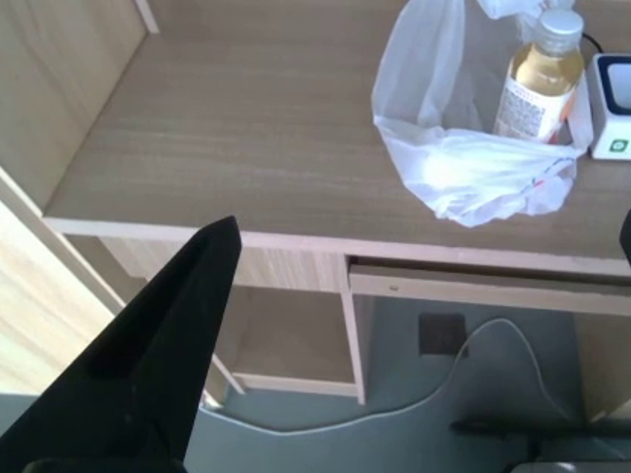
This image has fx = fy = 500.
**How much farther into the scene does the spot at (404, 396) lie than the spot at (164, 96)? Tell me briefly.**
Roughly 43.2 cm farther from the camera.

**how far the spot at (404, 396) from the spot at (390, 441)
Tell me briefly.**
Estimated: 10.1 cm.

**How far from the camera would you say the spot at (384, 166) is? Tell me briefly.**
56.2 cm or so.

**What distance is the spot at (390, 441) from the camera at? Tell me briefly.**
I'd estimate 104.2 cm.

**What is the Euclidean distance between the spot at (384, 166) and the spot at (299, 299)? Tell me briefly.**
62.7 cm or so.

**For this image, determine the depth of the spot at (228, 347). Tell me briefly.**
Depth: 103.1 cm.

